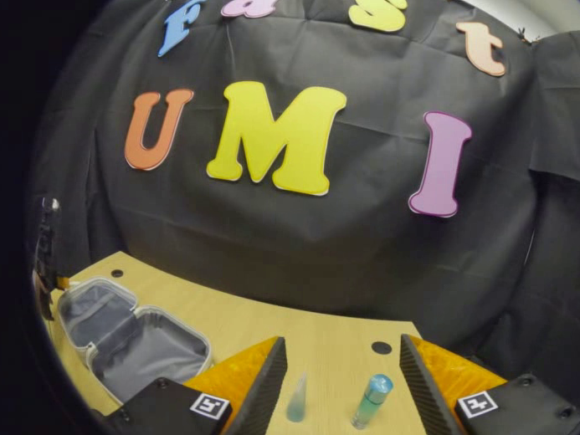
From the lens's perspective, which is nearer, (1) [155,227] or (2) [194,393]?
(2) [194,393]

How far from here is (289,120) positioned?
0.71 m

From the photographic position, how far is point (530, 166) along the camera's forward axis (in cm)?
63.7

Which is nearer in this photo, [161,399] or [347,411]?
[161,399]

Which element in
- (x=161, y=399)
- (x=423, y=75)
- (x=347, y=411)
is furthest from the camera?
(x=423, y=75)

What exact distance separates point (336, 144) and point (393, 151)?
0.15 meters

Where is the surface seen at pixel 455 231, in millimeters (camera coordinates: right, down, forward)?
(472, 36, 687)

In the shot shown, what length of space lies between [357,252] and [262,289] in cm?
31.3

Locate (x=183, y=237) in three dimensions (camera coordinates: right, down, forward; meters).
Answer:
(-0.333, 0.060, 0.811)

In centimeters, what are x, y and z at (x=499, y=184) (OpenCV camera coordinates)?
(62.2, -13.4, 65.5)

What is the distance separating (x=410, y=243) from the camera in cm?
71.0

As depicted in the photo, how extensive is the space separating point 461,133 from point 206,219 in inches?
30.78

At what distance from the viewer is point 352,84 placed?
66.7 cm

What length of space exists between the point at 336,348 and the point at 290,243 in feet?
1.11

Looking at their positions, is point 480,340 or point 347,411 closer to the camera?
point 347,411

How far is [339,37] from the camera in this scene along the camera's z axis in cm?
65.1

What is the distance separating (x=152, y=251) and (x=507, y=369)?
132.5 cm

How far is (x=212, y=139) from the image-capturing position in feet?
2.47

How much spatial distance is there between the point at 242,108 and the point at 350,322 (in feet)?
2.49

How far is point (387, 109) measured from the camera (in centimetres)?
66.2

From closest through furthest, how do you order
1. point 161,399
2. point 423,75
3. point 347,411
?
point 161,399, point 347,411, point 423,75

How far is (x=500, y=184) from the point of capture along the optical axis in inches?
25.75

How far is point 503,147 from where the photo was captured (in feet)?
2.12
